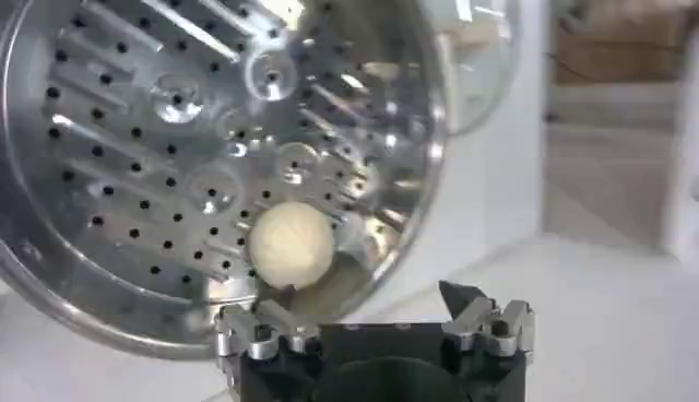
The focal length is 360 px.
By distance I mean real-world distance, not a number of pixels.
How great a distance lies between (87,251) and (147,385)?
0.902 ft

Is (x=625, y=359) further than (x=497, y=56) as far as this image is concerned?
No

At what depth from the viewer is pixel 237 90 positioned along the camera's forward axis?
0.271m

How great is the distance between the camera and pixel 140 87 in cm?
24.2

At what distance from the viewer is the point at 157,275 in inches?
10.70

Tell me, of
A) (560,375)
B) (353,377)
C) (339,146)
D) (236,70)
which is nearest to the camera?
(353,377)

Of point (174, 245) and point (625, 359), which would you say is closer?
point (174, 245)

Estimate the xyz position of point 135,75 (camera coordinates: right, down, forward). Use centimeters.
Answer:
(-14.7, -8.8, 23.9)

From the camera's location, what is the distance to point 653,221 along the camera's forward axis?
735 millimetres

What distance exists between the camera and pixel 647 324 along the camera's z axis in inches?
19.32

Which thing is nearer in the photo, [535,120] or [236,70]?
[236,70]

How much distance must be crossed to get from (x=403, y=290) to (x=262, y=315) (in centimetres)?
48.0

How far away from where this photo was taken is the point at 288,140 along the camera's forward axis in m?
0.298

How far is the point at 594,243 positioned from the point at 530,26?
42.6 centimetres

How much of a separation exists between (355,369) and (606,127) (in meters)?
1.399

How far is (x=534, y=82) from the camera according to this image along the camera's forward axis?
63.3cm

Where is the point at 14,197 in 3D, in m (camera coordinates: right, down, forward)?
(-0.206, -0.005, 0.215)

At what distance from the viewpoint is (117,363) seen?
0.412 meters

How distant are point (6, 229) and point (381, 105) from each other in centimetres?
26.8

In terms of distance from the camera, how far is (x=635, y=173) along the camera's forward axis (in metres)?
0.974

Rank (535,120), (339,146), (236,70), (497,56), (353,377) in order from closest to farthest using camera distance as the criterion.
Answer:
(353,377)
(236,70)
(339,146)
(497,56)
(535,120)

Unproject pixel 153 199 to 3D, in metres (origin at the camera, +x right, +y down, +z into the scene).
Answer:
(-0.145, -0.005, 0.259)

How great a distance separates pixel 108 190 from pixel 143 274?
0.220 ft
